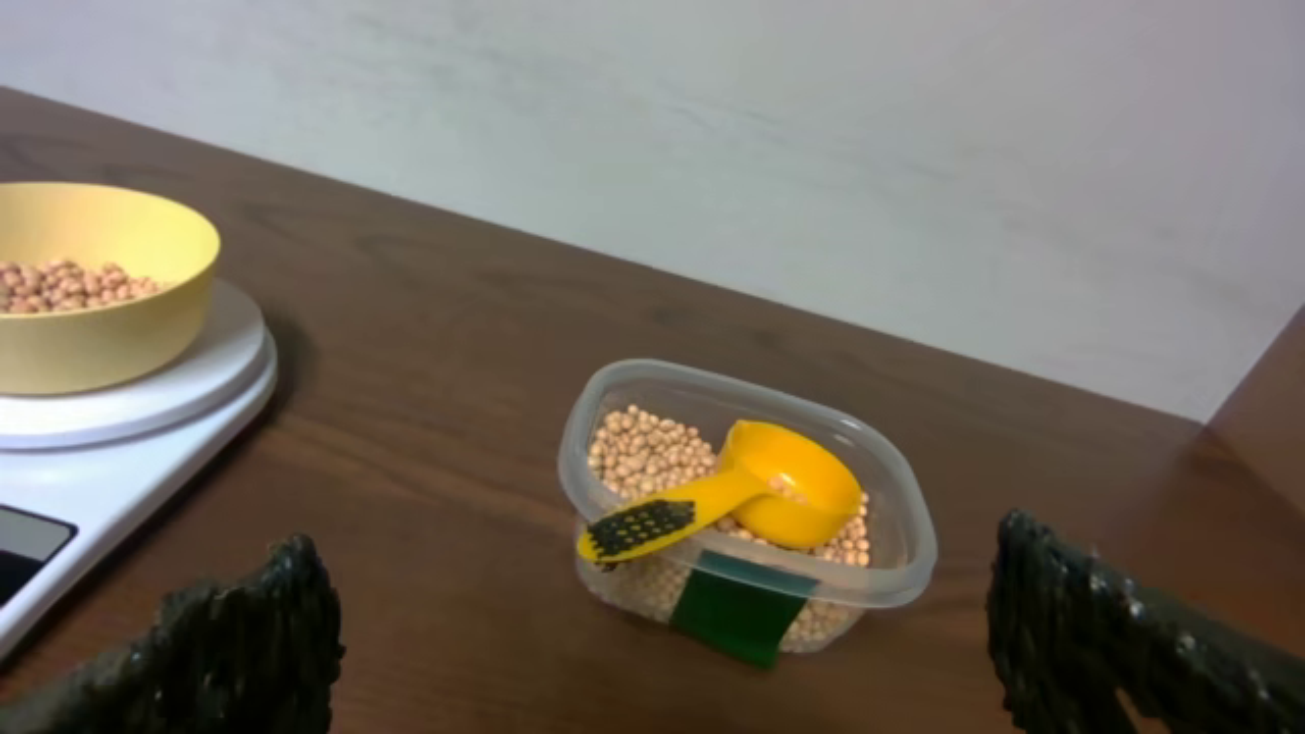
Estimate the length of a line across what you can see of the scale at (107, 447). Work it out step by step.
Actual span ≈ 5.9 cm
Edge pixels: (48, 398), (156, 510)
Span in pixels = √((156 − 48)² + (510 − 398)²) = 156 px
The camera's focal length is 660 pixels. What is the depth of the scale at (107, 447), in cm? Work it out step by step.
Distance from the camera = focal length × actual span / span in pixels = 660 × 5.9 / 156 = 25.0 cm
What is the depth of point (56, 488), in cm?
24.4
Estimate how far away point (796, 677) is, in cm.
28.2
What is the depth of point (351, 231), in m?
0.526
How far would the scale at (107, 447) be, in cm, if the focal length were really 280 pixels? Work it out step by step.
Distance from the camera = focal length × actual span / span in pixels = 280 × 5.9 / 156 = 10.6 cm
